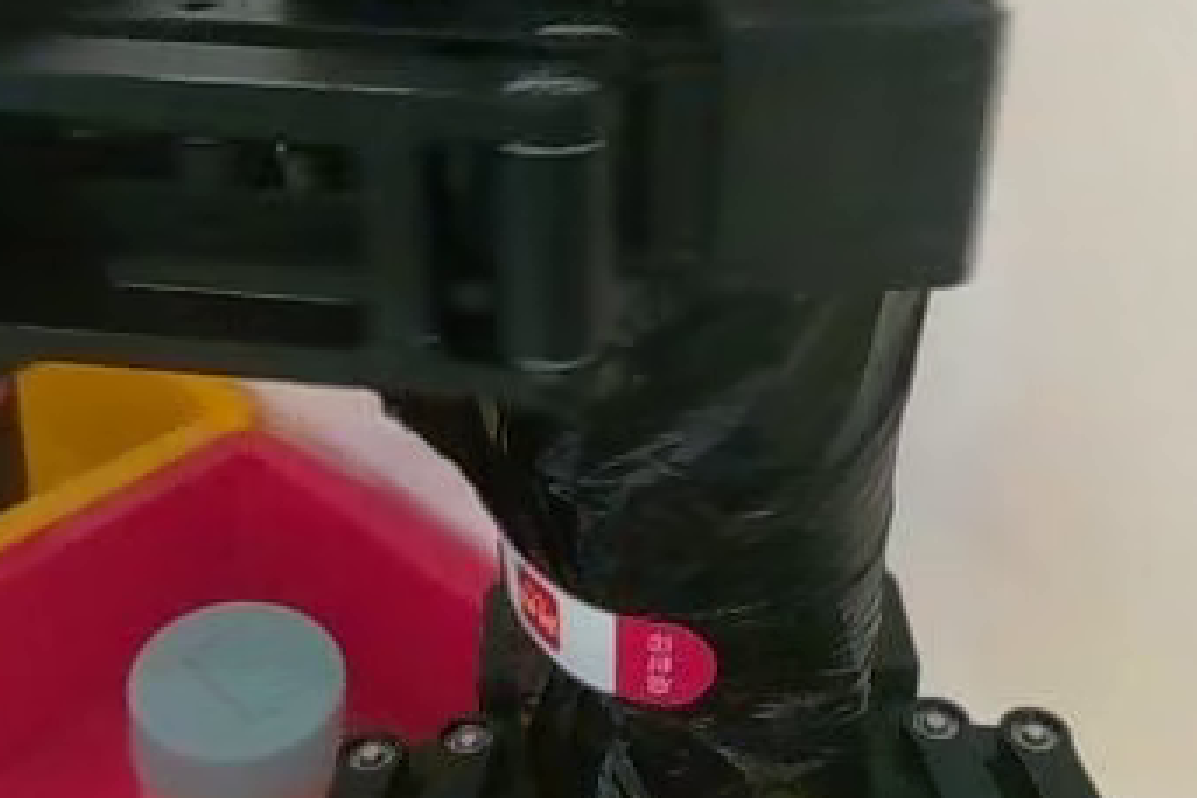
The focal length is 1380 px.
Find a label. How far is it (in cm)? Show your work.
Pixel: (642, 652)
Edge pixels: (505, 589), (710, 695)
Size in the image = √((710 − 505)² + (695 − 589)²) = 231 px
Actual size ≈ 2.3 cm
Depth = focal length × actual size ÷ size in the image = 1380 × 2.3 ÷ 231 = 13.7 cm
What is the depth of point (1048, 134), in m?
0.257
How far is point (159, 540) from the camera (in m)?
0.398
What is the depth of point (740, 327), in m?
0.107
